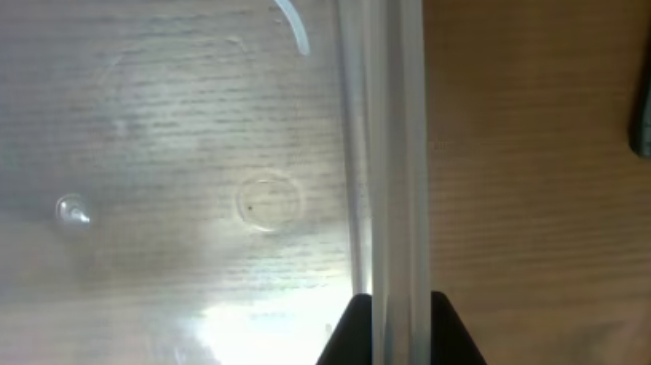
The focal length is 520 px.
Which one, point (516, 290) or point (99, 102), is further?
point (516, 290)

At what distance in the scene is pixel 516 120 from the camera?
0.604ft

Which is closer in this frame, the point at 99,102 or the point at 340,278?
the point at 99,102

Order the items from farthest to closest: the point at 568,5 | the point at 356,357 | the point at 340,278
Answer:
the point at 340,278, the point at 568,5, the point at 356,357

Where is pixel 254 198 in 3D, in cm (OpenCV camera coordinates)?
(-2.6, 0.6, 19.9)

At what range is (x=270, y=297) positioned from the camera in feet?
0.747

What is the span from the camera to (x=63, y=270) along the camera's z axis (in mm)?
218

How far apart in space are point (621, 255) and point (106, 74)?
0.221 m

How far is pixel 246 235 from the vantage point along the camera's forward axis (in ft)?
0.686

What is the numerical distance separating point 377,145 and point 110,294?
0.127 metres

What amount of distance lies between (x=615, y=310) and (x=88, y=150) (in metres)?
0.241

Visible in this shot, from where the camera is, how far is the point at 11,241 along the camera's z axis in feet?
0.692

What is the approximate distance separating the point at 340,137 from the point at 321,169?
1.5cm

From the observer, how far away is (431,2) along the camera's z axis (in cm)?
16.0

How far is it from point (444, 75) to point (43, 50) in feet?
0.421

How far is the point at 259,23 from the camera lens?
16.3cm

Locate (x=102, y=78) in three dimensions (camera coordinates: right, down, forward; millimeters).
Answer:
(-71, -34, 175)

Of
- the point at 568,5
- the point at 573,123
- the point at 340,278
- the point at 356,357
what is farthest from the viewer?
the point at 340,278

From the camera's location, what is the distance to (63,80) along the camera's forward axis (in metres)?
0.175

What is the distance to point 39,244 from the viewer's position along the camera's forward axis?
212 mm

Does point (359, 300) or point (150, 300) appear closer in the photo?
point (359, 300)

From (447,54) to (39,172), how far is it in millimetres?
148

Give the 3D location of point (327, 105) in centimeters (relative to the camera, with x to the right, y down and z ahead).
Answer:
(0.1, -2.7, 17.9)
